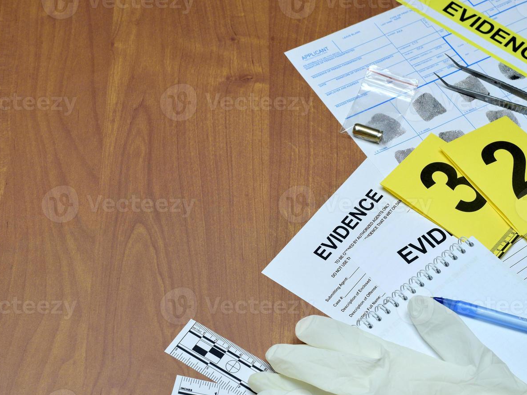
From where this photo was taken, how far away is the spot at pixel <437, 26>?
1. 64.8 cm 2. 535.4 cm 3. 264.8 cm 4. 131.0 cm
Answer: 1
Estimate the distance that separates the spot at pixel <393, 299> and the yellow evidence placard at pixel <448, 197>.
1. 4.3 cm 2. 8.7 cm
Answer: 2
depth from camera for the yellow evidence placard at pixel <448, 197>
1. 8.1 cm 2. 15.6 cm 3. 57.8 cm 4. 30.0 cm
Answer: 3
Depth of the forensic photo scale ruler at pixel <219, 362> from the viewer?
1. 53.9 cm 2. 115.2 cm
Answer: 1
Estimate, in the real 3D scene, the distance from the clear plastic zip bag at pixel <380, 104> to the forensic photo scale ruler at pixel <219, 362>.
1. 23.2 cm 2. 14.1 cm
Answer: 1
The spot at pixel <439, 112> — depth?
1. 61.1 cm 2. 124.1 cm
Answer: 1
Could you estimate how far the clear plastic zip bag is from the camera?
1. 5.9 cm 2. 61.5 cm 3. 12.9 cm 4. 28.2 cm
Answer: 2
